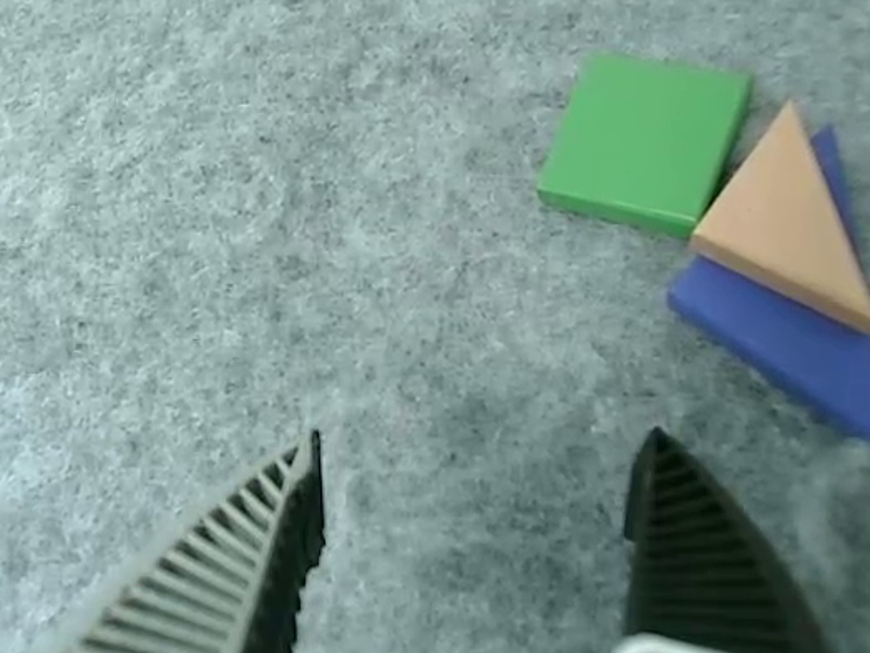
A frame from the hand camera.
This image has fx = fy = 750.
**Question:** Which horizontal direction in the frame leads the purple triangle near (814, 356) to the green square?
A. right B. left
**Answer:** B. left

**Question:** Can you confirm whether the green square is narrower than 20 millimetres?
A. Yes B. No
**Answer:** B. No

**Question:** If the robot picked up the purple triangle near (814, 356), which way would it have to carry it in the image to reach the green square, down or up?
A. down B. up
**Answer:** B. up

